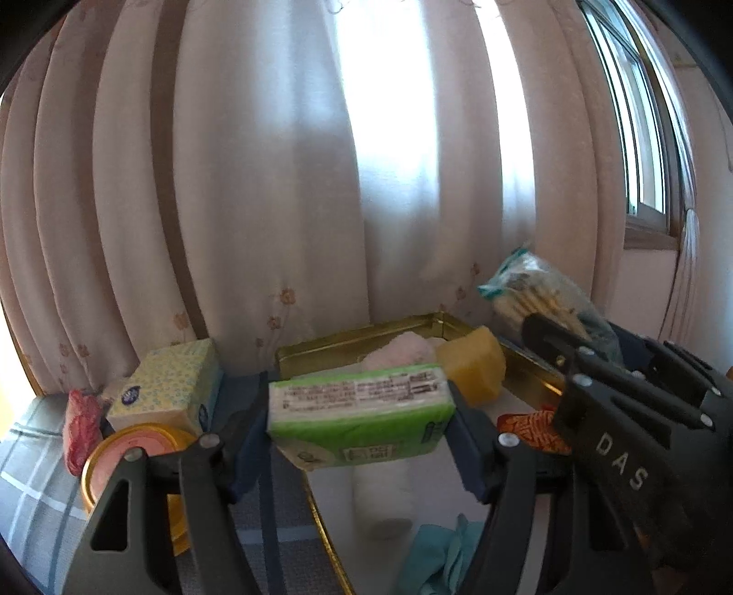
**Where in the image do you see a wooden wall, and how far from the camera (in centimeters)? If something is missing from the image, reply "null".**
null

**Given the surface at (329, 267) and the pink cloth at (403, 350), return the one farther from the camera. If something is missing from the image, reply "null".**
Between the pink cloth at (403, 350) and the surface at (329, 267), the one that lies farther from the camera is the surface at (329, 267).

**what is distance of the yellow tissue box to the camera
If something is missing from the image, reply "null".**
Looking through the camera, the yellow tissue box is about 19.5cm away.

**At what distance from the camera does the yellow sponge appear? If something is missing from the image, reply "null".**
Measured from the camera, the yellow sponge is 19.6cm away.

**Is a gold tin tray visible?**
Yes.

